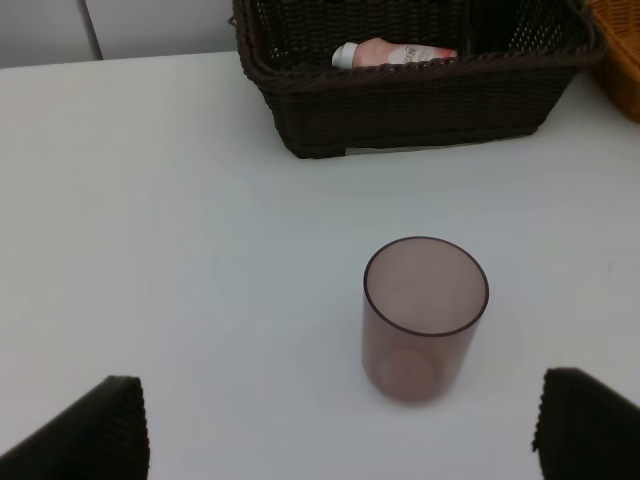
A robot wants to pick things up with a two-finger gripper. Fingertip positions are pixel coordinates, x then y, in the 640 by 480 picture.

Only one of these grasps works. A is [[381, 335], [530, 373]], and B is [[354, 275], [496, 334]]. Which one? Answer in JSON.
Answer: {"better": "B", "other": "finger_hits_object"}

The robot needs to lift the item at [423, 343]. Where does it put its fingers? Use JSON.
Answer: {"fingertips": [[345, 289], [498, 326]]}

